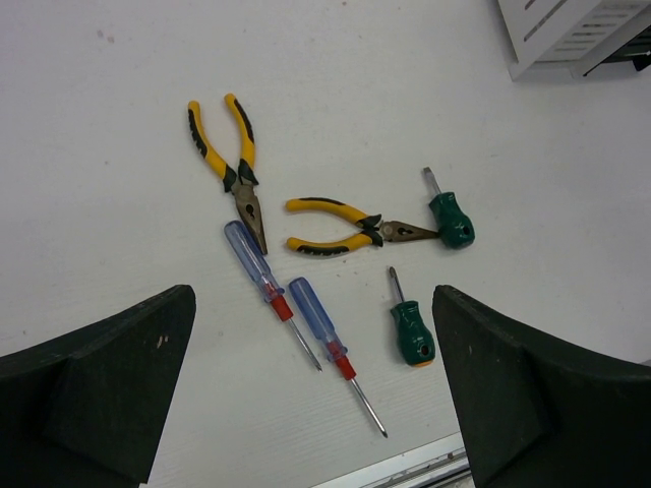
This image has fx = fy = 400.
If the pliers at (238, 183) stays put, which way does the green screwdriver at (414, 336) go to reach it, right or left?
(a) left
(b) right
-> a
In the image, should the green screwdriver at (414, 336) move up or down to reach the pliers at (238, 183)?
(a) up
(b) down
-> a
